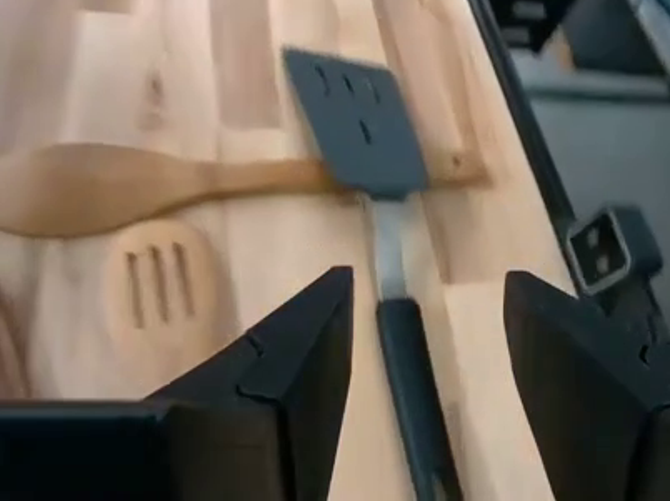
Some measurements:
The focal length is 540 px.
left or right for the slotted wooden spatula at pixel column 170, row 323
Should be left.
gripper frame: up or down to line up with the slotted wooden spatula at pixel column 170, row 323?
You'd move down.
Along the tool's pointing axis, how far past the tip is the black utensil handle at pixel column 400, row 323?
0.164 metres along the approach axis.
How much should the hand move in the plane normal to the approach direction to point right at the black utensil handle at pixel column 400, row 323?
Go 0.003 metres left and 0.107 metres down.
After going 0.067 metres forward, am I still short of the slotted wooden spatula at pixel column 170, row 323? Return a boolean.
true
